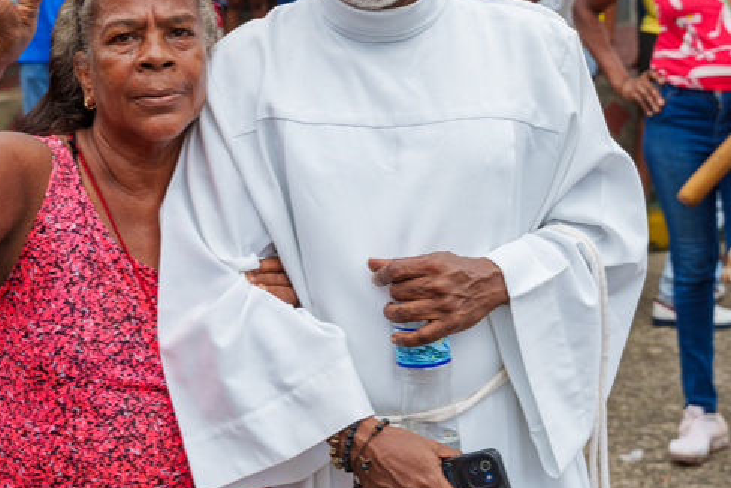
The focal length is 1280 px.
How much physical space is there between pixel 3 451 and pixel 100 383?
21 cm

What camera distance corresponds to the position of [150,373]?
1.93m

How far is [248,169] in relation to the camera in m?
1.94

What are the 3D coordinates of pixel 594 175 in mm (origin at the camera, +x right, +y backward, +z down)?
(368, -2109, -111)

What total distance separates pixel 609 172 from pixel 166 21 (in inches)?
29.9

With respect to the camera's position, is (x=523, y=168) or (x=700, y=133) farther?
(x=700, y=133)

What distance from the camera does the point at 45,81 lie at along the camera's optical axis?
5985mm

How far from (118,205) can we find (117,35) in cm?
27

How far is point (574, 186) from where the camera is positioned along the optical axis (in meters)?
2.10

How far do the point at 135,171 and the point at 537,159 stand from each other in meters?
0.63

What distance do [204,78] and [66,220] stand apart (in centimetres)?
31

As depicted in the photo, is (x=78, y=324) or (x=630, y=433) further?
(x=630, y=433)

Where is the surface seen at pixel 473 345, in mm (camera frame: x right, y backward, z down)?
(167, -2044, 157)

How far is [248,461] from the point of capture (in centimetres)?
192

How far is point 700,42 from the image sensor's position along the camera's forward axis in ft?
13.5

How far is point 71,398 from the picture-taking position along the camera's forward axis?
1.92 m

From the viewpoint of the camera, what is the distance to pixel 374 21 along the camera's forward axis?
2020 millimetres

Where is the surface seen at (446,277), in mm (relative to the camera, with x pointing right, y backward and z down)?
(118, -1917, 49)

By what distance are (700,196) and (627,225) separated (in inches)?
81.4

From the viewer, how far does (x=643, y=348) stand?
17.2 feet

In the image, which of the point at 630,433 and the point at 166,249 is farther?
the point at 630,433
